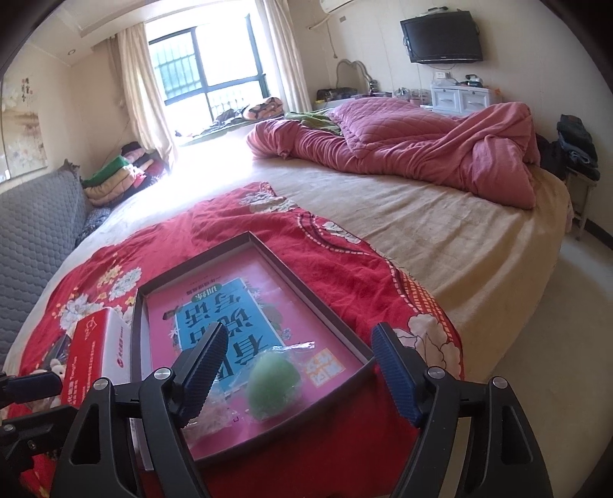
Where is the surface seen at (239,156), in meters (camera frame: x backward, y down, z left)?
(-1.328, -0.652, 0.386)

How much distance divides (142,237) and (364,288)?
25.64 inches

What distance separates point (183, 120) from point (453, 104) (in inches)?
132.18

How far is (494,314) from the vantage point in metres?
0.210

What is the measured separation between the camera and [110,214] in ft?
4.000

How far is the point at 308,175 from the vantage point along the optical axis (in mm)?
717

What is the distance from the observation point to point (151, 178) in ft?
5.567

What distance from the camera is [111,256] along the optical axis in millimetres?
534

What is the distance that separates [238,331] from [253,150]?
104.4cm

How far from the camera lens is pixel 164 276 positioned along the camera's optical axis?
349 mm

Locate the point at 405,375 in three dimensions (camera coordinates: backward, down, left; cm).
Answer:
(-7.5, 4.2, -3.8)

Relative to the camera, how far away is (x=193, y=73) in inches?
94.09

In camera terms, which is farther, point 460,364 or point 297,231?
point 297,231

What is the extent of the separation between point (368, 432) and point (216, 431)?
13.2cm

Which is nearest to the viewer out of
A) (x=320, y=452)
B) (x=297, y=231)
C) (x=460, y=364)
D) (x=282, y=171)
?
(x=320, y=452)

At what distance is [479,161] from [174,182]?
1.446m

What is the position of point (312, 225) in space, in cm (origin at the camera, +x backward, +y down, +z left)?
(-39.3, -6.2, -1.7)

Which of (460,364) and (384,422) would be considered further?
(460,364)

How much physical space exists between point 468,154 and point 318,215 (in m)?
0.407

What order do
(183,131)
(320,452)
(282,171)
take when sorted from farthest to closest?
(183,131), (282,171), (320,452)

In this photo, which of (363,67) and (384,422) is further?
(363,67)

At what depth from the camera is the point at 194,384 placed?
0.075 meters

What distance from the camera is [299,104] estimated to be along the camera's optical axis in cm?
253.2
